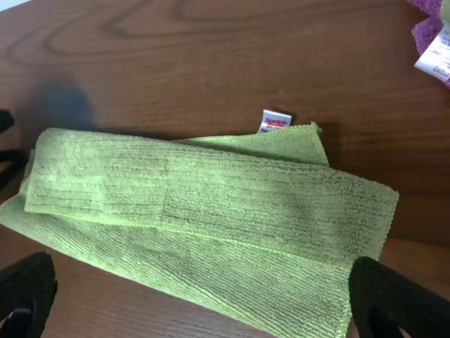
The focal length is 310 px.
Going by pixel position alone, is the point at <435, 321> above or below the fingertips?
below
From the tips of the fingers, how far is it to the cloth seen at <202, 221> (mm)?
115 mm
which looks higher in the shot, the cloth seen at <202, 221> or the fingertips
the cloth seen at <202, 221>
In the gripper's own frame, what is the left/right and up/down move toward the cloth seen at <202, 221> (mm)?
right by 2 mm; down by 49 mm
